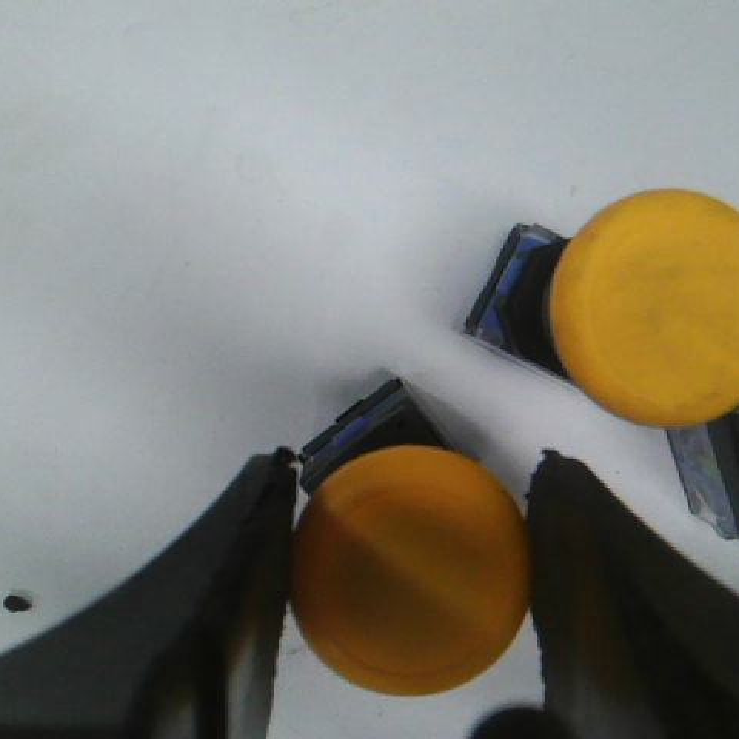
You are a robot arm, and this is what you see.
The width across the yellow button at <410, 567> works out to 3.7 centimeters.
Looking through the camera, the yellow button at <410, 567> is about 11.6 centimeters away.
